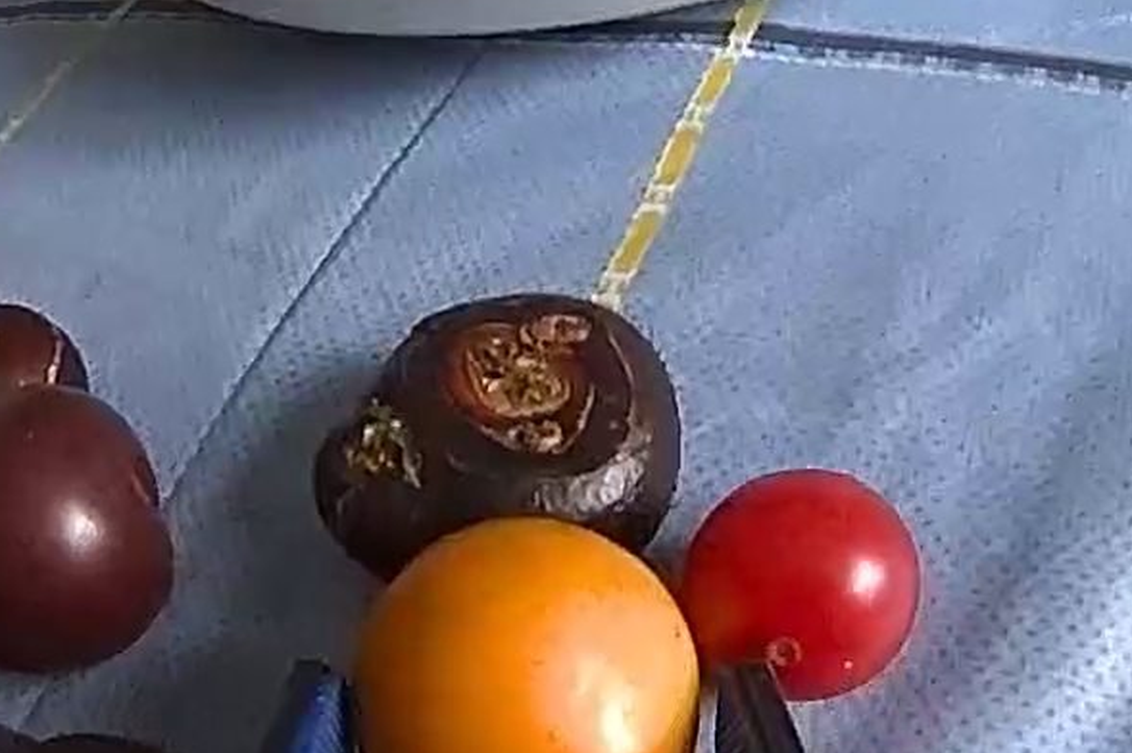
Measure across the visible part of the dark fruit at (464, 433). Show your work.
Physical size ≈ 4.6 cm
Edge pixels: (317, 451), (678, 409)
Apparent size = √((678 - 317)² + (451 - 409)²) = 363 px
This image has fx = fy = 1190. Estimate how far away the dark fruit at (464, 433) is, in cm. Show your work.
Depth = focal length × physical size / apparent size = 1190 × 4.6 / 363 = 15.1 cm
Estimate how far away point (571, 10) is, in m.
0.20
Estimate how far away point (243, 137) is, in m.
0.23
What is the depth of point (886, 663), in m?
0.12
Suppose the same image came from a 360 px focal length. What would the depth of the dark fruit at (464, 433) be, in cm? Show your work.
Depth = focal length × physical size / apparent size = 360 × 4.6 / 363 = 4.6 cm
